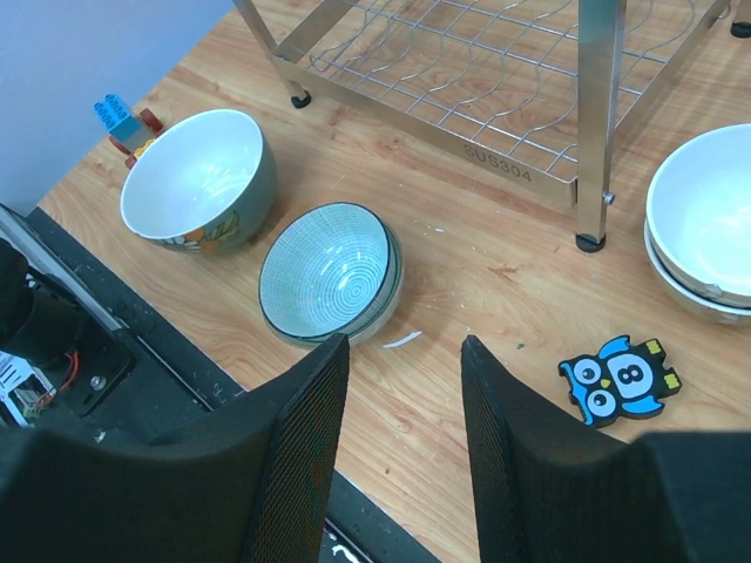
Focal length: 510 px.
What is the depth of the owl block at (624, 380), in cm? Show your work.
Actual size ~ 6.3 cm
Opposite edges: (575, 403), (663, 364)
Apparent size = sqrt((663 - 575)**2 + (403 - 364)**2) = 96 px
Depth = focal length * actual size / apparent size = 510 * 6.3 / 96 = 33.5 cm
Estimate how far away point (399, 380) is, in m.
0.399
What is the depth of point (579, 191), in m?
0.354
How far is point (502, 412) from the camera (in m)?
0.086
